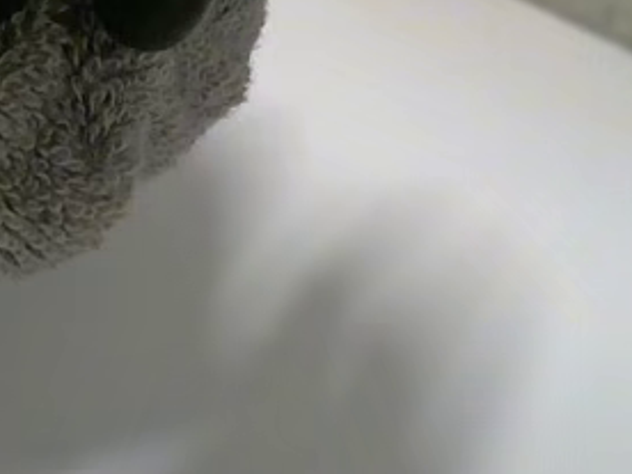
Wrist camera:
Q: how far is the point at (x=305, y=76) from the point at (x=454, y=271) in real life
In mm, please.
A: 115mm
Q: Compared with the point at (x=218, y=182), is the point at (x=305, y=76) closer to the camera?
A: No
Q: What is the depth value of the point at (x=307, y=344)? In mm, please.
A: 235mm
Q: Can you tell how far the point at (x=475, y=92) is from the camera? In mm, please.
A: 420mm
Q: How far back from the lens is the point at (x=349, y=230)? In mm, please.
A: 283mm
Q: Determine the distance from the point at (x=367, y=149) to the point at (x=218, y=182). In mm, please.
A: 74mm
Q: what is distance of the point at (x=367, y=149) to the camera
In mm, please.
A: 331mm
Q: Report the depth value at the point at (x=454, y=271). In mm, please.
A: 286mm
